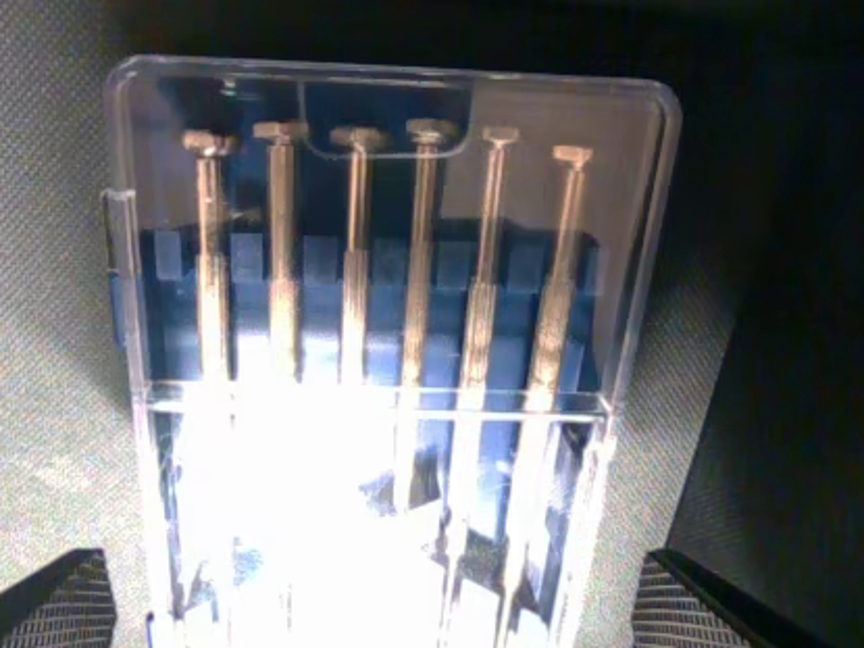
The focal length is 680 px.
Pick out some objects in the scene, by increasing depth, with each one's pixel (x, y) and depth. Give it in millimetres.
metal drill bit: [361, 140], 93 mm
metal drill bit: [284, 298], 99 mm

